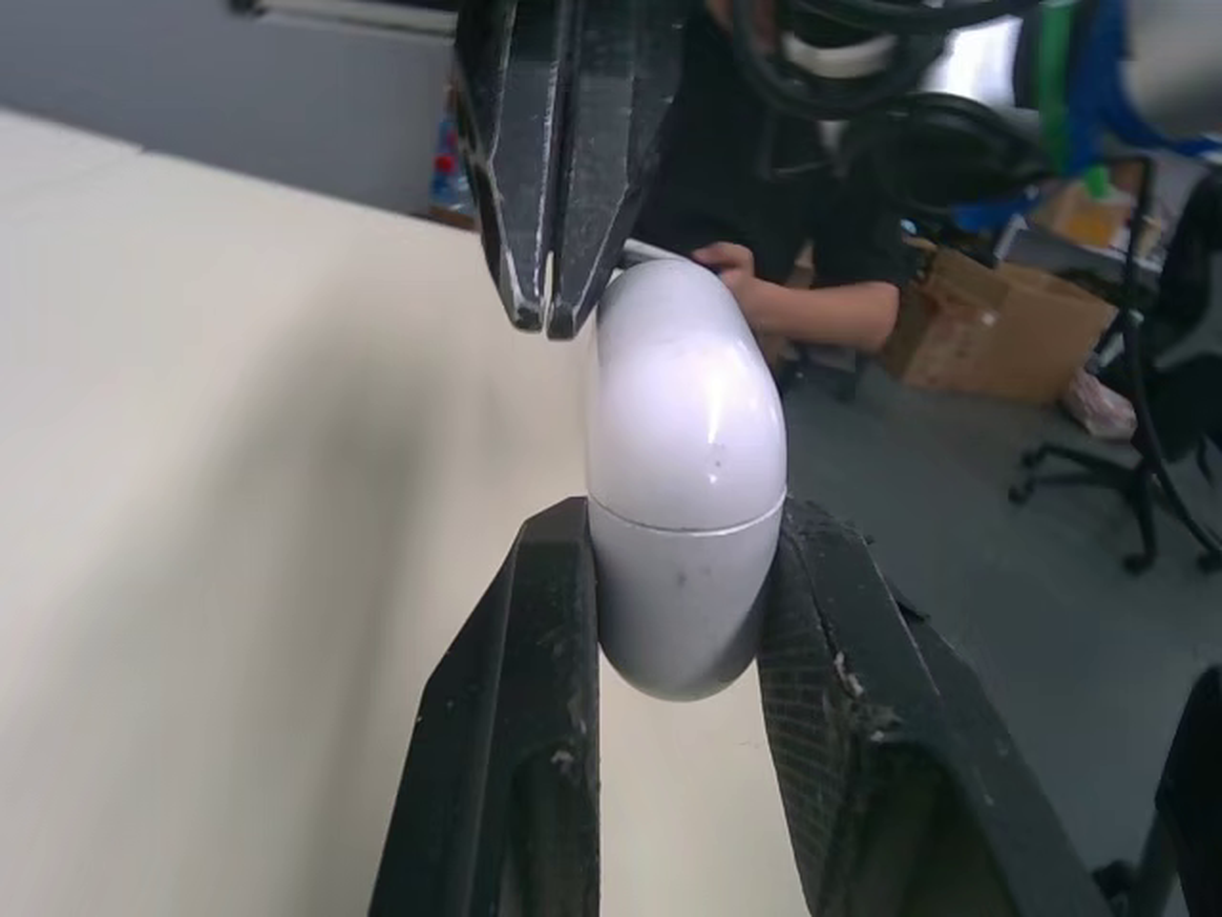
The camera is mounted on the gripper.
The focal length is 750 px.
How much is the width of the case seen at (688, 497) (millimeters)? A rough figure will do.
20 millimeters
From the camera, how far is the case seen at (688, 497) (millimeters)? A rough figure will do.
69 millimeters
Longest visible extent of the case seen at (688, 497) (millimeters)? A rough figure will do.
49 millimeters
